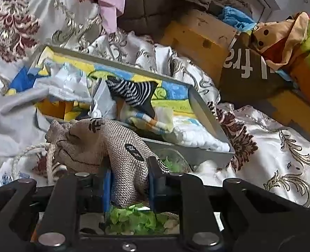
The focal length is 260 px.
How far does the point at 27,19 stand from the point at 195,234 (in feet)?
1.909

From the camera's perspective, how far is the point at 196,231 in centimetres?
6.7

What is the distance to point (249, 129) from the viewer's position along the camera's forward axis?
0.497 metres

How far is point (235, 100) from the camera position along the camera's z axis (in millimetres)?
653

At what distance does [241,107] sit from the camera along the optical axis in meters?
0.648

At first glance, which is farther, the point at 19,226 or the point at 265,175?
the point at 265,175

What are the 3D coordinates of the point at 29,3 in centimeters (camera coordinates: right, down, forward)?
(-28.1, -27.3, 49.5)

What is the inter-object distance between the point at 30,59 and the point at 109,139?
35.9 centimetres

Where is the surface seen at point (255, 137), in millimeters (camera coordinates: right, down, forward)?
(192, 25, 478)

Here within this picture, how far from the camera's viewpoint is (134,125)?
1.211ft

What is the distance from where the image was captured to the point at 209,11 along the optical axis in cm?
83.5

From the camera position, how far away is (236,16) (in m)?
0.771

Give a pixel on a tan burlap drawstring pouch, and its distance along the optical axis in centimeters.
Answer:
(102, 146), 15.1 centimeters

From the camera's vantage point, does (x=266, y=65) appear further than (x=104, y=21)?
No

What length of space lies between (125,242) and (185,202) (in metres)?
0.028

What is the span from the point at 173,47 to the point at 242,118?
0.398m

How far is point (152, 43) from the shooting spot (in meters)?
0.704

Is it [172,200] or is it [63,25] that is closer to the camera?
[172,200]
